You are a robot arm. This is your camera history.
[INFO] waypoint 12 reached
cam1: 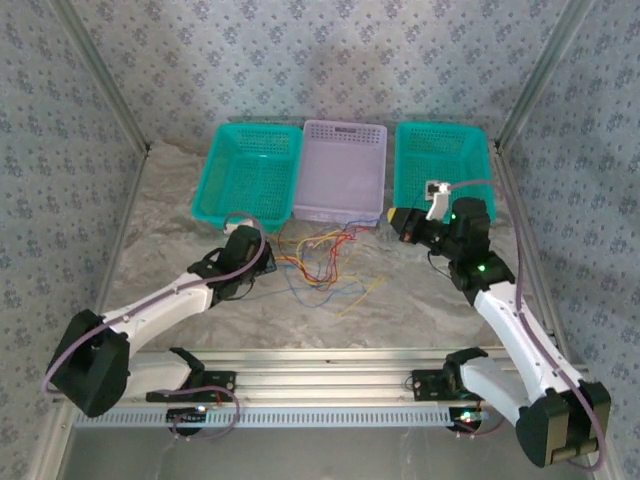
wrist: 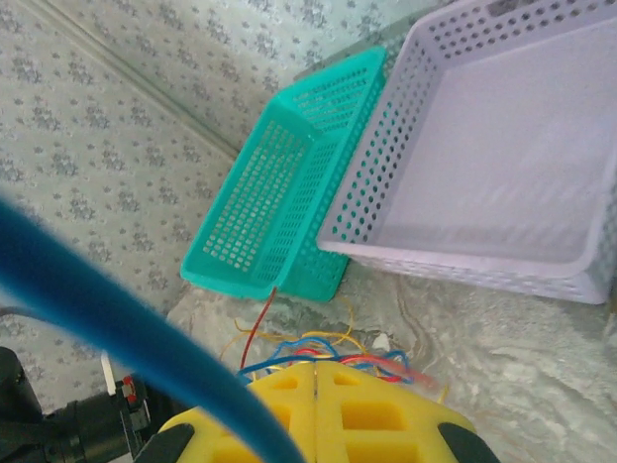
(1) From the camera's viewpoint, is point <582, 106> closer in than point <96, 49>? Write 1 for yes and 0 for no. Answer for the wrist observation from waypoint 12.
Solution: 1
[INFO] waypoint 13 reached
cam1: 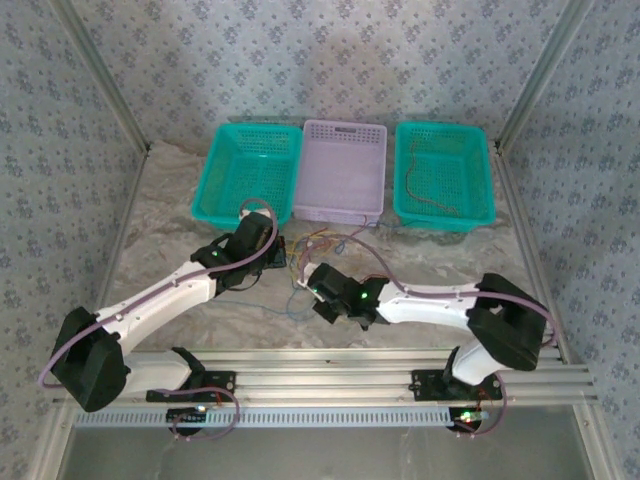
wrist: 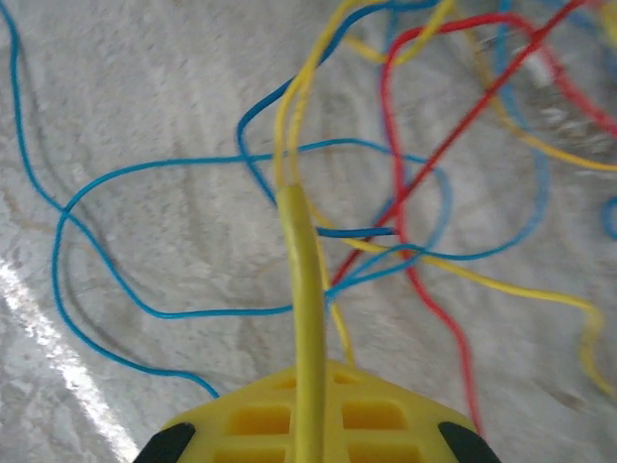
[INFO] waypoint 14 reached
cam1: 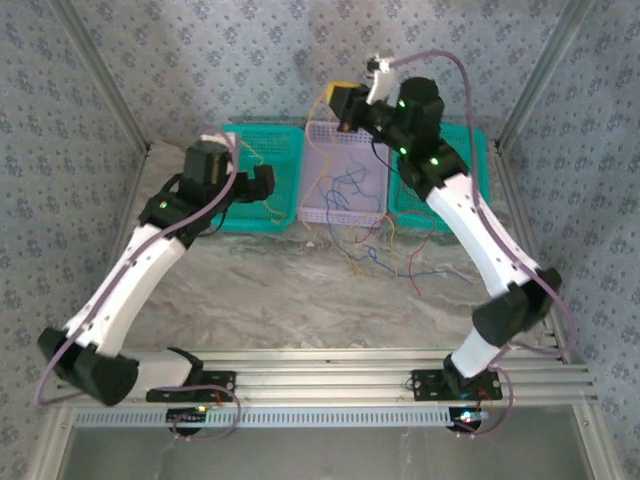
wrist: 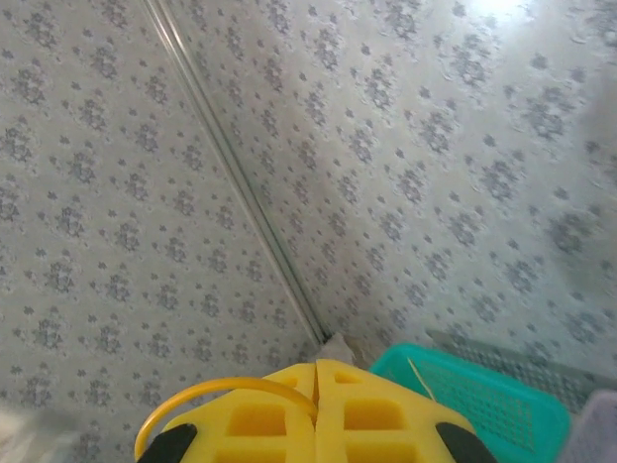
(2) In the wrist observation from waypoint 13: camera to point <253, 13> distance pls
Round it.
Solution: 16 centimetres.
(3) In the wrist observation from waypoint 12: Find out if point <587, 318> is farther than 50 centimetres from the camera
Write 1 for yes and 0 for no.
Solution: 0
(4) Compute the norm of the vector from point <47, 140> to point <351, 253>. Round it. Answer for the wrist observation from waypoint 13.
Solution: 12 centimetres.
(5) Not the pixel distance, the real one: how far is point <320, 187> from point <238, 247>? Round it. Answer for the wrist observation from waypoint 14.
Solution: 24 centimetres.
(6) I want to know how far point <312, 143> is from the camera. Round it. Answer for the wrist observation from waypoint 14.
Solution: 60 centimetres.
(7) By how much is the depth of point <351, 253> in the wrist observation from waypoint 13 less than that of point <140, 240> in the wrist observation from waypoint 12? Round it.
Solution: 66 centimetres.
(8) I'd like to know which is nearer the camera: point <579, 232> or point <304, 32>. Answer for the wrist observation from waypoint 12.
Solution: Point <579, 232>.
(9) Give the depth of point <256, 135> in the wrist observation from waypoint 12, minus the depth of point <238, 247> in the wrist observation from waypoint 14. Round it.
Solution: -15 centimetres.
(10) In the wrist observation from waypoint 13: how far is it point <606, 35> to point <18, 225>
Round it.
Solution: 27 centimetres.
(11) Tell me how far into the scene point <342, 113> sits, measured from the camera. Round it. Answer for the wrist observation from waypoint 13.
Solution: 16 centimetres.
